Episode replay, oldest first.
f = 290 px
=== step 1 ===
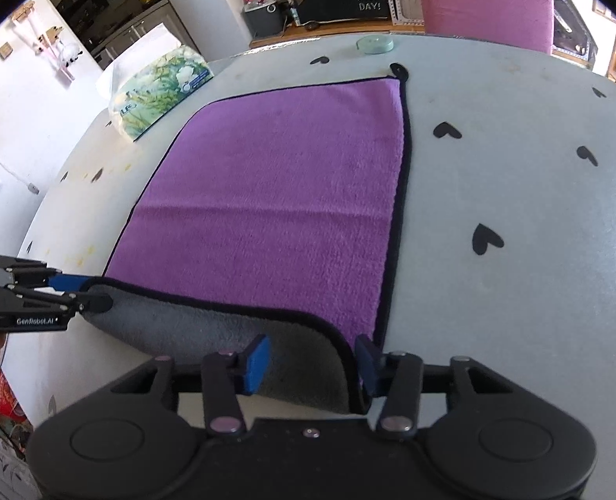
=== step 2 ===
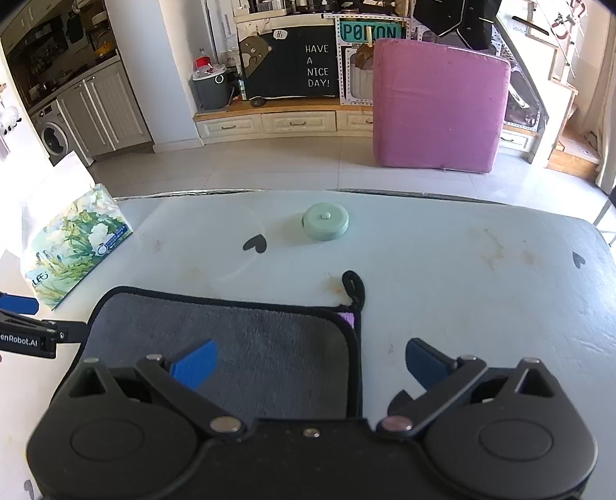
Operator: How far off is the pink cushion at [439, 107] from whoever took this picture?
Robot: 1277 mm.
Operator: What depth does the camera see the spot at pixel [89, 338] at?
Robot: 244 mm.
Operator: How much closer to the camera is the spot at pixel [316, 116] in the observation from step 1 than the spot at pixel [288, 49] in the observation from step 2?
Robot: 1160 mm.
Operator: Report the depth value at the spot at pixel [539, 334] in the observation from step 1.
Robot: 136 mm.
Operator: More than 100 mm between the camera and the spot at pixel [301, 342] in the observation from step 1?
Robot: Yes.
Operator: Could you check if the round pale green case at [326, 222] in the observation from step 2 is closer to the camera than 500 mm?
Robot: Yes.
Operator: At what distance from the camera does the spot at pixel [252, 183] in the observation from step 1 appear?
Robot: 255 mm.
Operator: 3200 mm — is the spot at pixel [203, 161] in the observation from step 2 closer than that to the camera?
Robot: Yes.
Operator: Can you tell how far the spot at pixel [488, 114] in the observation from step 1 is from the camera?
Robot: 227 mm.
